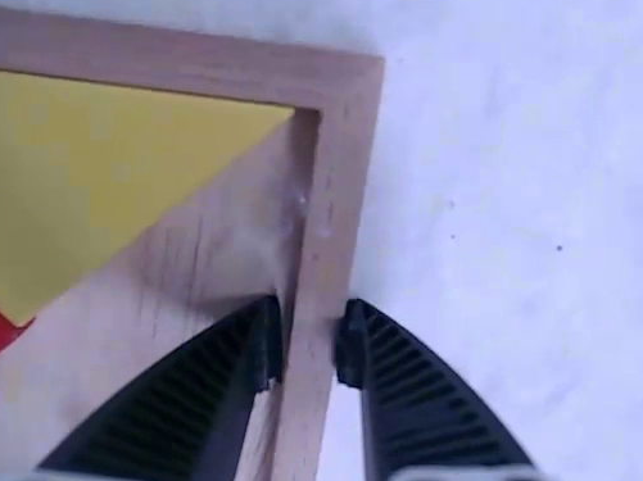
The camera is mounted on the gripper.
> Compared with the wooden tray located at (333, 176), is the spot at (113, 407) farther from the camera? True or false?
False.
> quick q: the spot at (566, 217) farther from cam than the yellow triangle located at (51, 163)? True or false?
True.
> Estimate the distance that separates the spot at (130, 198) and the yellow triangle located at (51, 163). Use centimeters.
1.6 centimeters.
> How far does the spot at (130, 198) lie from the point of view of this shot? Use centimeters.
11.5 centimeters.
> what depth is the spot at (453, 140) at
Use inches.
4.8 inches.
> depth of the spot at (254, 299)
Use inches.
5.1 inches.
